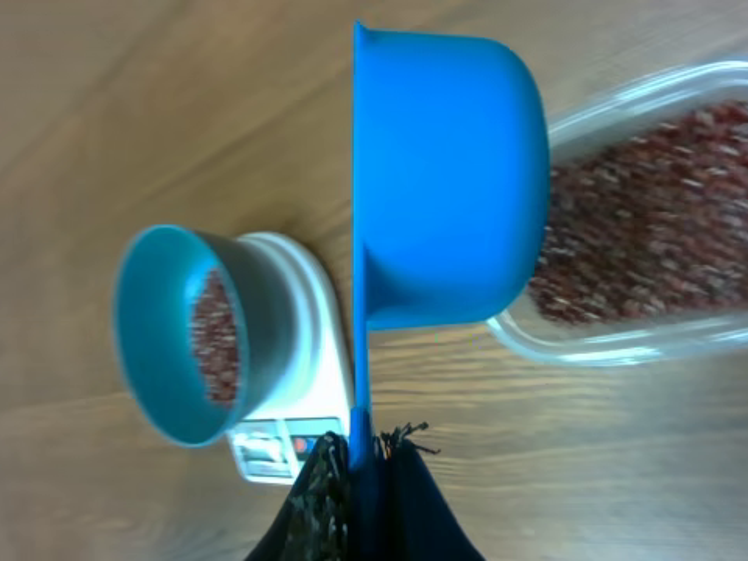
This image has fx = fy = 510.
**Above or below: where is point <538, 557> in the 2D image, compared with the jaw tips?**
Below.

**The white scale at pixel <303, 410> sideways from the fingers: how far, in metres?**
0.066 metres left.

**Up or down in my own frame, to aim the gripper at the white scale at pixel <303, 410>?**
Down.

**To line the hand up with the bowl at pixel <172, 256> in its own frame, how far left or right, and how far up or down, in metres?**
0.176 metres left; 0.087 metres down.

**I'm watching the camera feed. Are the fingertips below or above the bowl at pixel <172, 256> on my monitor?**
Below.

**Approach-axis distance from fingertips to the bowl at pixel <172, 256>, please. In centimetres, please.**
31.7 centimetres.

